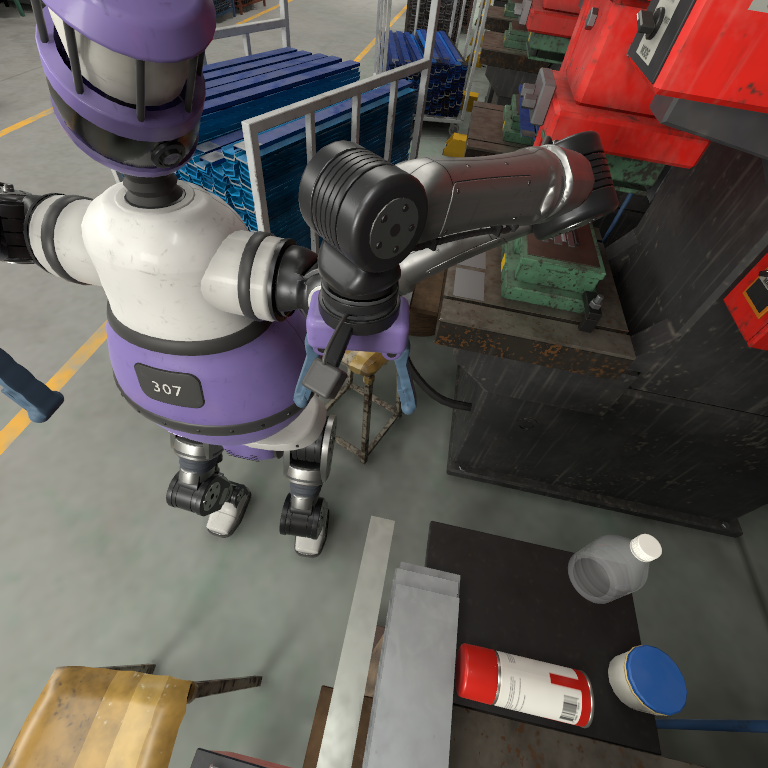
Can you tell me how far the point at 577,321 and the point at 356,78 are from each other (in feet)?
5.43

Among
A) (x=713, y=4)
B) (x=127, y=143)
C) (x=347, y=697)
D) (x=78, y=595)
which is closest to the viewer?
(x=127, y=143)

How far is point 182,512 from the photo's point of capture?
1.56 m

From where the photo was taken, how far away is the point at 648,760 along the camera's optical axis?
564mm

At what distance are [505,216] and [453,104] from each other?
4.53 m

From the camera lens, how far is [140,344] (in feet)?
2.11

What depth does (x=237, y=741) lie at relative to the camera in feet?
3.84

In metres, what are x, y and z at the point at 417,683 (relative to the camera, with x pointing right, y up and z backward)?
(0.046, -0.414, -0.563)

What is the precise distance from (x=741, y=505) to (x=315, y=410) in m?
1.70

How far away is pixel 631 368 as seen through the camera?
1186 millimetres

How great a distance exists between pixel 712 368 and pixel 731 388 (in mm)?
111

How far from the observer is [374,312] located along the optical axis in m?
0.32

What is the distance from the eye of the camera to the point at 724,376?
3.754 feet

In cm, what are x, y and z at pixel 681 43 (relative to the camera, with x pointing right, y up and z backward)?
(37.9, 43.4, -51.9)

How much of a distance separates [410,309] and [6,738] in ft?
5.47

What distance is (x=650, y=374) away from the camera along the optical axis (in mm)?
1189

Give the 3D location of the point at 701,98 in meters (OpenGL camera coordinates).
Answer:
(0.434, 0.390, -0.556)

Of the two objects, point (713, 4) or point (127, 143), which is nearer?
point (127, 143)

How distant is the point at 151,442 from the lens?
1.73 meters

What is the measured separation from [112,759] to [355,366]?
1053 millimetres

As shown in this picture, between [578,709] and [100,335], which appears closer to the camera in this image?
[578,709]

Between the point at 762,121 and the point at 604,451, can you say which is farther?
the point at 604,451

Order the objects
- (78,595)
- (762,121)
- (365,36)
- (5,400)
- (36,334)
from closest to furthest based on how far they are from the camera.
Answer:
(762,121) → (78,595) → (5,400) → (36,334) → (365,36)
